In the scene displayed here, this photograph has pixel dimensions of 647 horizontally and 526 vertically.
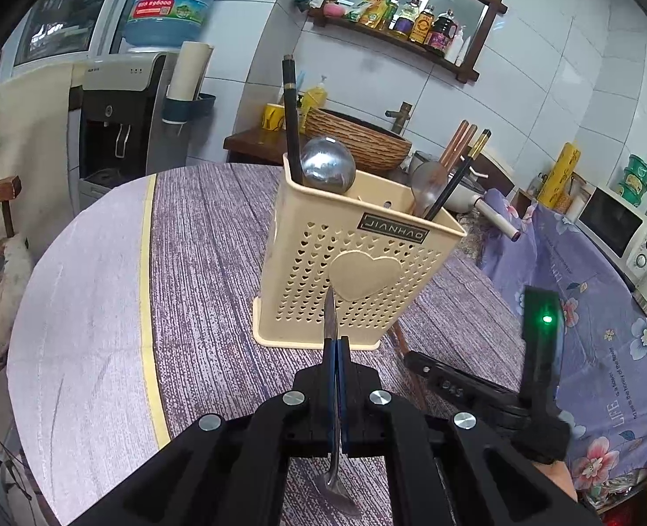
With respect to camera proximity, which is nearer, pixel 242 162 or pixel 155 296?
pixel 155 296

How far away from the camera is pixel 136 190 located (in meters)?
0.35

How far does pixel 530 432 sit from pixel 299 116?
3.734 feet

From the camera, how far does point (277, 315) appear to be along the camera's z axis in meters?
0.22

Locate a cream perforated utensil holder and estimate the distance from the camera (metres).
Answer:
[357,262], 0.188 metres

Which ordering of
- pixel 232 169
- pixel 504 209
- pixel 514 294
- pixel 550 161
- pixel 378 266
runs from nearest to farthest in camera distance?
pixel 378 266 < pixel 232 169 < pixel 504 209 < pixel 514 294 < pixel 550 161

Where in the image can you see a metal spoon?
[330, 319]

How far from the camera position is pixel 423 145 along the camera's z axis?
1104 millimetres

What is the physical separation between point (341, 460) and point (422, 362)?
111 millimetres

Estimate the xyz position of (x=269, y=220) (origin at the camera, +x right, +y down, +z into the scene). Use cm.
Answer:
(-8.4, -6.6, 41.1)

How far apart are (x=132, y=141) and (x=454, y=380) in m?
0.85

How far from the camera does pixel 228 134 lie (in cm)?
79.6

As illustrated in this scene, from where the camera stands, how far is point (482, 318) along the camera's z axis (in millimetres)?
391

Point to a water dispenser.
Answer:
(114, 121)

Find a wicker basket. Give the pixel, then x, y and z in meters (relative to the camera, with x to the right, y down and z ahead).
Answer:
(357,134), at (0.097, -0.383, 0.735)

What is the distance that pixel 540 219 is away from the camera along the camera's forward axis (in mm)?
921

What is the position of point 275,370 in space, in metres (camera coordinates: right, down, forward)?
(-0.042, 0.093, 0.219)

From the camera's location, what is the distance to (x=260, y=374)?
0.694ft

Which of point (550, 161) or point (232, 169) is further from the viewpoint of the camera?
point (550, 161)

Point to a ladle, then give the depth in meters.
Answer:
[328,165], 0.197 meters

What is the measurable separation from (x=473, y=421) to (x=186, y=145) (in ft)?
3.35

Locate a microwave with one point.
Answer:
(620, 226)

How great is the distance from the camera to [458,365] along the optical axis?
28.9 centimetres
